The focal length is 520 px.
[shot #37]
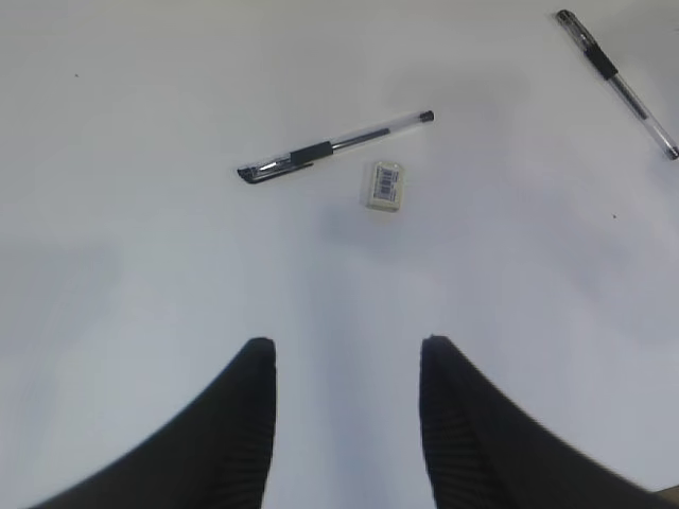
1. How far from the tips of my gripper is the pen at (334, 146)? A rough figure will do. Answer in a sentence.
The straight-line distance between the gripper tips and the pen at (334, 146) is 27 cm.
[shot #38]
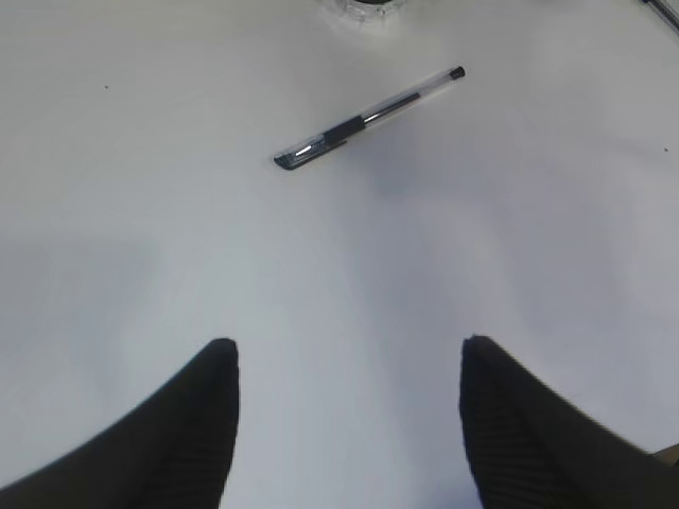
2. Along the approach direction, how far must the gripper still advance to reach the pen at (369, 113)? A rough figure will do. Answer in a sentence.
Along where the gripper points, the separation between its tips and the pen at (369, 113) is 28 cm.
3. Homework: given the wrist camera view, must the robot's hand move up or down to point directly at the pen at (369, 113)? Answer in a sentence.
To face the pen at (369, 113) head-on, the arm should shift in its camera frame up.
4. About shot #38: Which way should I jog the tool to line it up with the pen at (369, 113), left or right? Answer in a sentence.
For alignment with the pen at (369, 113), the direction of travel is right.
